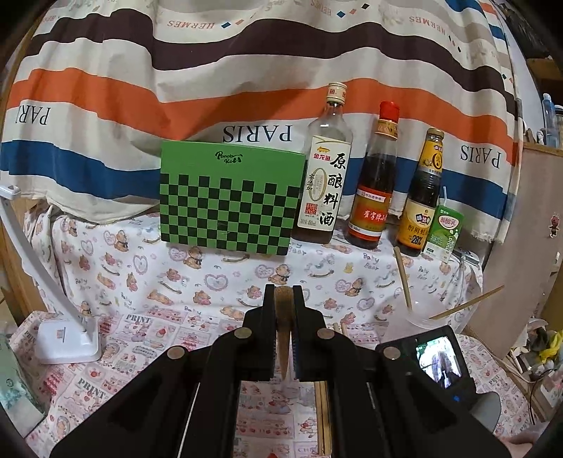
Looking at this photo, what's the depth of the spot at column 140, row 128? Give it in m. A rough figure will do. -> About 0.25 m.
Give me the depth of the spot at column 138, row 169. Give it in m. A rough figure will do. -> I'd estimate 0.27 m.
What's the depth of the spot at column 205, row 289 in this frame? Give it in m. A rough figure will do. -> Depth: 0.31 m.
Can you tell how far the spot at column 212, row 227 is from the camera? Give it in m. A rough figure will do. -> Depth: 0.26 m.
From the camera, how far is the spot at column 359, row 187? Give it in m. A rough figure will do. -> Its depth is about 0.33 m.
Estimate the distance from the camera to the spot at column 207, row 91. Give it in m. A rough figure will do. -> Depth: 0.25 m.
In three-dimensional space, how far apart are the spot at column 207, row 91 and the spot at column 359, row 187? Give it in m. A rough figure will do. -> Roughly 0.28 m.
